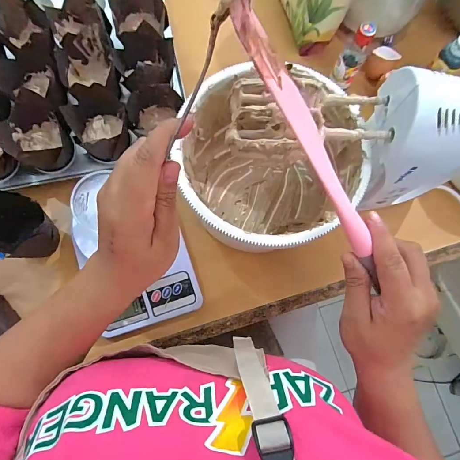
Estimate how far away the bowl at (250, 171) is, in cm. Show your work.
Edges: (172, 156), (369, 157)
Actual size ~ 23.8 cm
Apparent size = sqrt((369 - 172)**2 + (157 - 156)**2) = 197 px
Focal length ~ 320 px
Distance = focal length * actual size / apparent size = 320 * 23.8 / 197 = 38.7 cm
